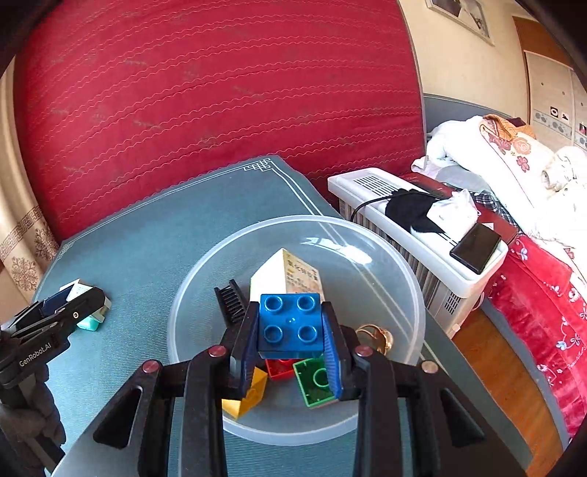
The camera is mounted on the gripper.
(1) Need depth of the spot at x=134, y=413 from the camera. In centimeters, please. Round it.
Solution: 4
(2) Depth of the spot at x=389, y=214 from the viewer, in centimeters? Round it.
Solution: 48
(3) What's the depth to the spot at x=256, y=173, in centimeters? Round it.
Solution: 50
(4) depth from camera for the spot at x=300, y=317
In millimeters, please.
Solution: 105
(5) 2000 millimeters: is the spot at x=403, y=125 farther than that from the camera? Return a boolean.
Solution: false
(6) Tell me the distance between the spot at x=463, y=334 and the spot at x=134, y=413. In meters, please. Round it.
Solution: 1.10
